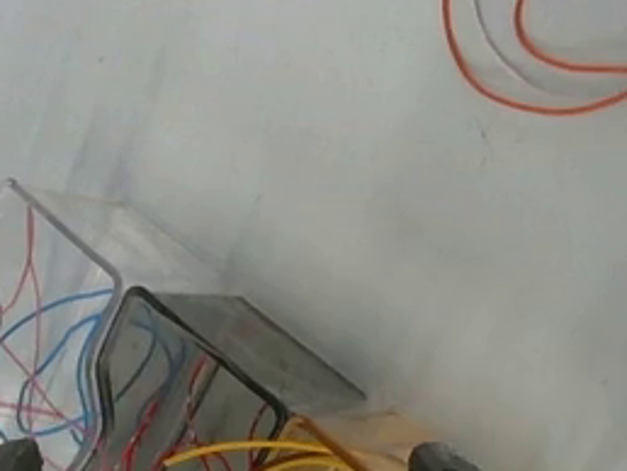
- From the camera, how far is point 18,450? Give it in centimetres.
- 13.0cm or so.
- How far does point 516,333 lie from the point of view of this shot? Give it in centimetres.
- Looks like 32.9cm.
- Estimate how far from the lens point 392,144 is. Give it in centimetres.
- It's roughly 35.9cm from the lens.
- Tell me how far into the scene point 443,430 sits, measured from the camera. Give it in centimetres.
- Around 34.1cm.
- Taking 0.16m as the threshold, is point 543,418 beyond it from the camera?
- yes
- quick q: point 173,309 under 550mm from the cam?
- yes
